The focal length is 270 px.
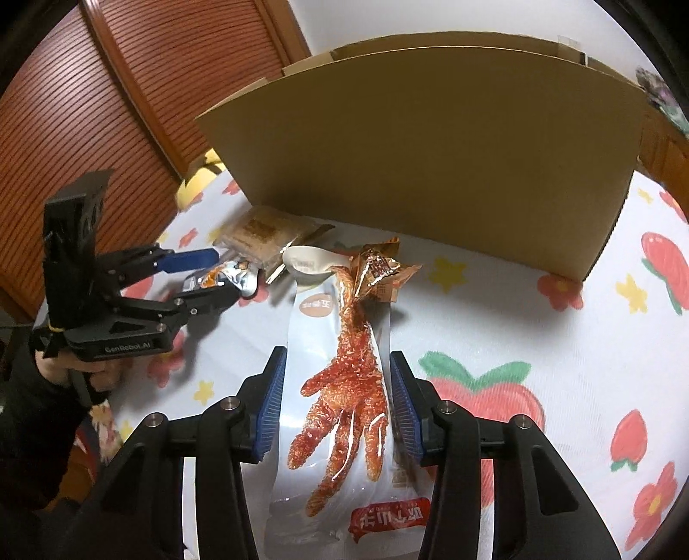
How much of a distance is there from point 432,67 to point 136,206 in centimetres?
89.8

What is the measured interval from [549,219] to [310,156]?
145mm

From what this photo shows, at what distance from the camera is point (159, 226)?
72.7 cm

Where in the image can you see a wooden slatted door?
[86,107]

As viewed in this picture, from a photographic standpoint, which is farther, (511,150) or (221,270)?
(221,270)

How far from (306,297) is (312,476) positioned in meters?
0.093

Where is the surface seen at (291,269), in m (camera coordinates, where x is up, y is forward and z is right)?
(0.009, 0.152, -0.026)

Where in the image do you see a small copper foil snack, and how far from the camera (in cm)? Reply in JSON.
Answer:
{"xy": [379, 266], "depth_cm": 13.0}

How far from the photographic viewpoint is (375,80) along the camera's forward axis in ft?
0.294

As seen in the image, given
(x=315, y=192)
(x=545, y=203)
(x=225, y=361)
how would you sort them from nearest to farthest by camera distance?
1. (x=545, y=203)
2. (x=225, y=361)
3. (x=315, y=192)

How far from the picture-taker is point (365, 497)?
76 millimetres

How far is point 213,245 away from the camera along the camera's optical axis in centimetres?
25.8

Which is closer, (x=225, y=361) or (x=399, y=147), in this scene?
(x=399, y=147)

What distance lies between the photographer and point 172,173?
0.714m

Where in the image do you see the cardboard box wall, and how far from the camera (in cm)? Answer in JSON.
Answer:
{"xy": [431, 159], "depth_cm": 11.4}

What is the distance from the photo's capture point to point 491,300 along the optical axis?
0.430 feet

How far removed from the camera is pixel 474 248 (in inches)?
5.87

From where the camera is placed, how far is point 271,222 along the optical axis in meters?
0.201

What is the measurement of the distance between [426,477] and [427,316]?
84 millimetres

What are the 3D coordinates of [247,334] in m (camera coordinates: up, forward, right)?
(-0.034, 0.174, -0.062)
